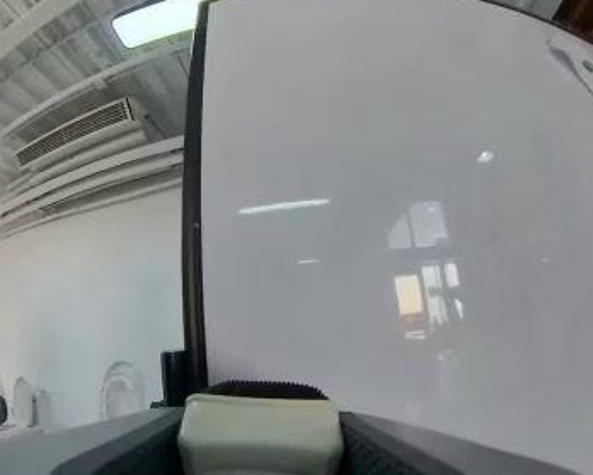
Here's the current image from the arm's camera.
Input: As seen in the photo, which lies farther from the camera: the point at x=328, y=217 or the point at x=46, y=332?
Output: Of the two, the point at x=328, y=217 and the point at x=46, y=332, the farther is the point at x=46, y=332.
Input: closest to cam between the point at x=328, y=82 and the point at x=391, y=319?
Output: Weighing the point at x=328, y=82 against the point at x=391, y=319 for camera distance, the nearer is the point at x=391, y=319.
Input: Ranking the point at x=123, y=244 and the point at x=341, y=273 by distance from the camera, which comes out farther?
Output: Given the point at x=123, y=244 and the point at x=341, y=273, the farther one from the lens is the point at x=123, y=244.
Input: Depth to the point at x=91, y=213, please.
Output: Along the camera's viewing axis, the point at x=91, y=213 is 215.9 centimetres out.
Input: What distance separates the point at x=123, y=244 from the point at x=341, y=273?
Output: The segment joining the point at x=123, y=244 and the point at x=341, y=273 has a length of 238.4 centimetres.
